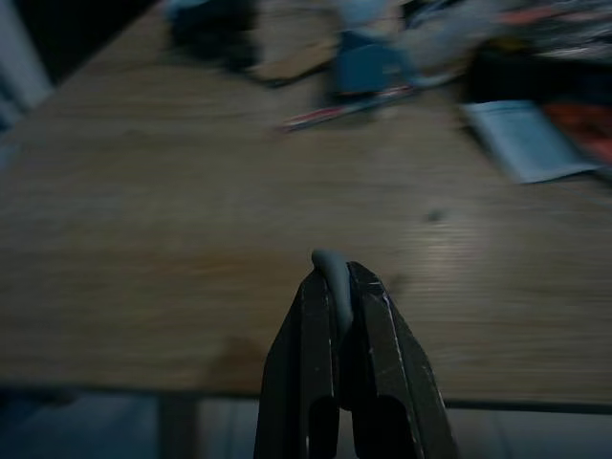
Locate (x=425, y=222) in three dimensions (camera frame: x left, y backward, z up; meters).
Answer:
(-0.064, -0.219, 0.003)

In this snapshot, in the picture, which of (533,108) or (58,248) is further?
(533,108)

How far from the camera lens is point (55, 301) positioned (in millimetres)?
183

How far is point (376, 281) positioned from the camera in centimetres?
9.2

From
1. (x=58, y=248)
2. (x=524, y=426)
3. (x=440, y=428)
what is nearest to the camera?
(x=440, y=428)

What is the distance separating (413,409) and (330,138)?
24.4 cm

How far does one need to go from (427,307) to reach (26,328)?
17.8 centimetres

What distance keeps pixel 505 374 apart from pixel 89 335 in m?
0.173

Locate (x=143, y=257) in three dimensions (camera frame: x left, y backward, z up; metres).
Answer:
(0.086, -0.203, -0.016)

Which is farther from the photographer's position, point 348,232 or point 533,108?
point 533,108

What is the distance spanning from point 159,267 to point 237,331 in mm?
58

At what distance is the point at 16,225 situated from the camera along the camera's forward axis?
223 mm

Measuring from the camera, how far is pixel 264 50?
1.424ft

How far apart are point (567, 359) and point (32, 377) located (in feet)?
0.705

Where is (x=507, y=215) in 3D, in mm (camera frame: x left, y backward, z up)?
(-112, -221, 7)

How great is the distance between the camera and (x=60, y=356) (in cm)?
16.3

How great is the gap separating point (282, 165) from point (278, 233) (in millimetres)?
67

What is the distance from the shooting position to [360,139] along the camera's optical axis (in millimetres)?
287

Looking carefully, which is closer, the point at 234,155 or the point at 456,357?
the point at 456,357

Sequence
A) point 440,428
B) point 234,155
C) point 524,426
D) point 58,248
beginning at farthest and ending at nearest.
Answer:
point 234,155 > point 58,248 > point 524,426 > point 440,428

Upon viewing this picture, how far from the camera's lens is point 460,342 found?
6.41 inches

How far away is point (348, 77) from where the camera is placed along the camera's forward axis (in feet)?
1.020

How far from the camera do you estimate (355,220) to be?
222 mm
